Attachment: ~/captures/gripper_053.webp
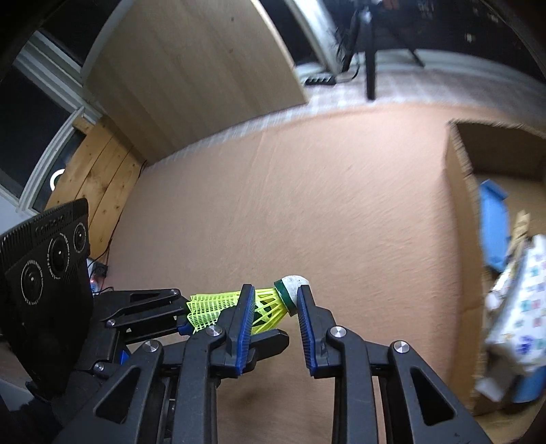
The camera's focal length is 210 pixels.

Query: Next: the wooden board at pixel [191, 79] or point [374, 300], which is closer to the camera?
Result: Point [374, 300]
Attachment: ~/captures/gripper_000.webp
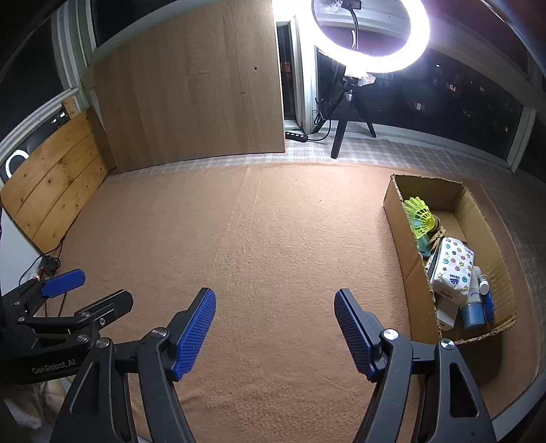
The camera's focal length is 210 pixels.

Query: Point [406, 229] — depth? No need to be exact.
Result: 26 cm
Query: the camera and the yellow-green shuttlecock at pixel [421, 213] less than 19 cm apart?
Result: No
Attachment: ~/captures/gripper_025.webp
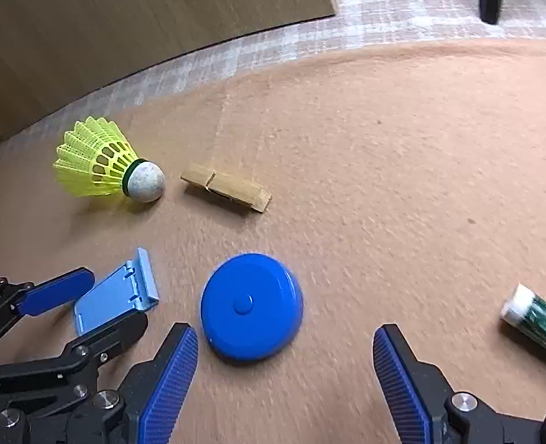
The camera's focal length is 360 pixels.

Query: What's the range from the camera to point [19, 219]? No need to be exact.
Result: 33 cm
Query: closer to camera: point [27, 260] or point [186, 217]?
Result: Point [186, 217]
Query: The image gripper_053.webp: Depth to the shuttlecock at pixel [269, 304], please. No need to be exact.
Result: 13 cm
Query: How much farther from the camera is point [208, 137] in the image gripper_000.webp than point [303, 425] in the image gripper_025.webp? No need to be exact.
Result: 34 cm
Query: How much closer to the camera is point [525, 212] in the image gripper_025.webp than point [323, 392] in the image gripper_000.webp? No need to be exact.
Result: 6 cm
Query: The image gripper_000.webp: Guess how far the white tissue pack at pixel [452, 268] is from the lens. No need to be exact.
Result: 19 cm
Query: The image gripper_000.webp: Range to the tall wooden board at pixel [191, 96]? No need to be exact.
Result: 40 cm
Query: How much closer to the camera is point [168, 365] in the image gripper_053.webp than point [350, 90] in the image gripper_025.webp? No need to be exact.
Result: 14 cm
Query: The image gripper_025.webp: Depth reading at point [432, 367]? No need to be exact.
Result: 9 cm
